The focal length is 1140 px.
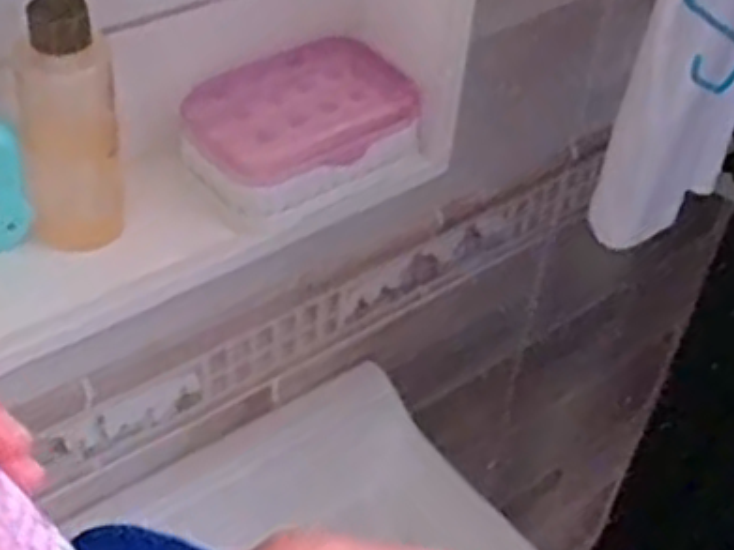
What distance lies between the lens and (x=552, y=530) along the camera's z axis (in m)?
1.243

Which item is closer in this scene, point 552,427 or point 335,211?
point 335,211

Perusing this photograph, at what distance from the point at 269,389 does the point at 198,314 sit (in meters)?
0.124

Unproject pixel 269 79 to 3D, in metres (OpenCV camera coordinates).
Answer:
(-0.051, -0.102, 0.593)

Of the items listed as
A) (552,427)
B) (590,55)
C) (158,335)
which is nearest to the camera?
(158,335)

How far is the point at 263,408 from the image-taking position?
0.870 meters

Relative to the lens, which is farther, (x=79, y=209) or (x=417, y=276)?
(x=417, y=276)

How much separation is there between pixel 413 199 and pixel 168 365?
23.5 cm

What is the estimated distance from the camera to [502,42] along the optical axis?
0.865 meters

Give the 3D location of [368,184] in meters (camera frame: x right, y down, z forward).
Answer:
(0.001, -0.049, 0.618)

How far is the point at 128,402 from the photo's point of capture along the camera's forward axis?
30.20 inches

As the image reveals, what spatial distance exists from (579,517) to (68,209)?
82.8 cm

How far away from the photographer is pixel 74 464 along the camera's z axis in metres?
0.756

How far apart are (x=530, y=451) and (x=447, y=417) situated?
0.313 ft

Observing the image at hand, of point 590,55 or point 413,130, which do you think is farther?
point 590,55

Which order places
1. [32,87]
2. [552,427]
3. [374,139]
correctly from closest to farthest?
[32,87] < [374,139] < [552,427]

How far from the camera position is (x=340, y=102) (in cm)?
60.8

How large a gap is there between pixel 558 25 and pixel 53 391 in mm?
451

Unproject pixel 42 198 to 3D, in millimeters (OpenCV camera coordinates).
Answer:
(-156, -37, 551)

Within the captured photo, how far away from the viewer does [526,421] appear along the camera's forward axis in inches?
47.79

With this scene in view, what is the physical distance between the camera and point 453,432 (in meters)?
1.230

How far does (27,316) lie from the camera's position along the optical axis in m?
0.566
